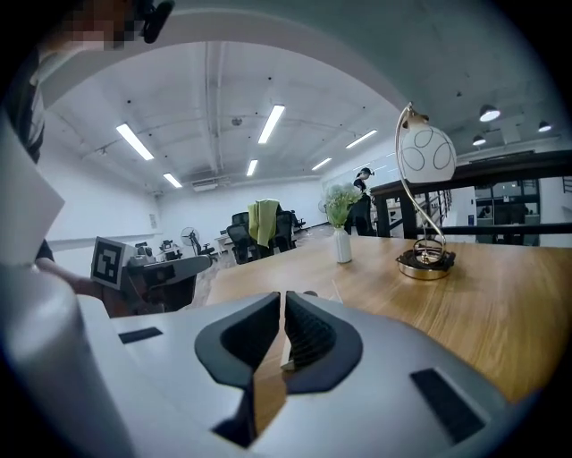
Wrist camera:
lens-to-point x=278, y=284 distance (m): 0.42
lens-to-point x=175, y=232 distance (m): 4.45
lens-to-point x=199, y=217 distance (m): 4.80
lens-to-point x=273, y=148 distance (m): 4.85
